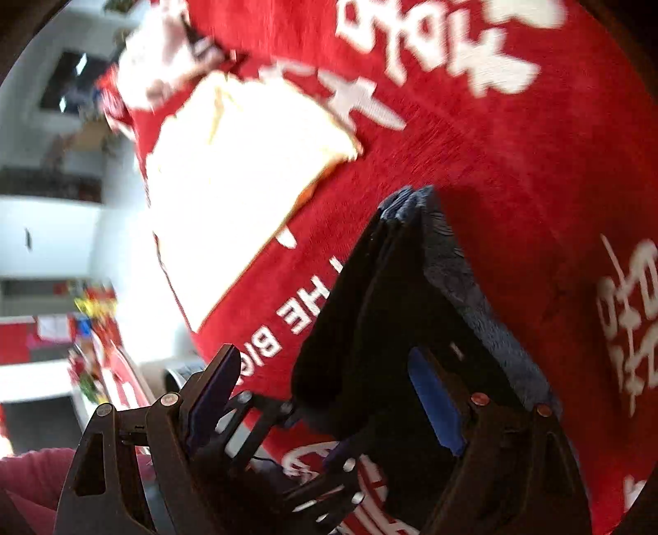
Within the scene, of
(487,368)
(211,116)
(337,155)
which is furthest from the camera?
(211,116)

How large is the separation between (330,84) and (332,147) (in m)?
0.109

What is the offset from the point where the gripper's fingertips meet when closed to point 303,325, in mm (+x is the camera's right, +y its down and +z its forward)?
(-25, 15, 140)

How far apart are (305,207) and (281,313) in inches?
4.77

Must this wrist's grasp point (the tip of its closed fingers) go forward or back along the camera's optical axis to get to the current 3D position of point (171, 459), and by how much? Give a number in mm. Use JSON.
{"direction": "back", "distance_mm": 84}

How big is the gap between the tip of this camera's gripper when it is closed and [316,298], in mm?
136

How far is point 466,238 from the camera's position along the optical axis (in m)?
0.202

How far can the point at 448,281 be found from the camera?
0.200 m

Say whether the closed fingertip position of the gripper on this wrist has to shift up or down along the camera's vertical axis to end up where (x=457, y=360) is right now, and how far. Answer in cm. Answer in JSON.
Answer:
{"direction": "down", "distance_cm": 3.5}

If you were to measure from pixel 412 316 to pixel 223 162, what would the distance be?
31.7cm

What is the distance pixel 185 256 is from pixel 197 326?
0.364ft

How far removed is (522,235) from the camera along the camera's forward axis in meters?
0.178

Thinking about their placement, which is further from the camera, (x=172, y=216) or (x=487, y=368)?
(x=172, y=216)

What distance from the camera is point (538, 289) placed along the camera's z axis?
0.173 meters

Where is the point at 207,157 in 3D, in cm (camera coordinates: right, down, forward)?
(-18.5, -18.9, 33.5)

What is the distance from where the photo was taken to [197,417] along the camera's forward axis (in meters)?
0.068

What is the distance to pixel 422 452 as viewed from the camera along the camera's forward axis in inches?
7.03

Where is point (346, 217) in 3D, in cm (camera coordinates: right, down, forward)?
(2.1, -6.1, 25.1)

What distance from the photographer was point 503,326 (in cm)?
18.1

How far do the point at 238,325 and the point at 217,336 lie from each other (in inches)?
1.94

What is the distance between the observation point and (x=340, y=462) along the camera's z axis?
0.129 metres

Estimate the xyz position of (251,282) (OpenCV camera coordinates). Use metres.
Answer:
(-0.091, 0.005, 0.299)

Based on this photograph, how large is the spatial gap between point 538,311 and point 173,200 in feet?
1.781

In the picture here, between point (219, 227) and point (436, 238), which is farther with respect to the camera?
point (219, 227)

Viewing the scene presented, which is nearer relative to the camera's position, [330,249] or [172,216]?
[330,249]

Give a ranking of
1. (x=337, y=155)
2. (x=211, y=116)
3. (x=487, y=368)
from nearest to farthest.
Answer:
(x=487, y=368) < (x=337, y=155) < (x=211, y=116)

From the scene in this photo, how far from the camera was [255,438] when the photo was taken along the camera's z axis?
13.3 cm
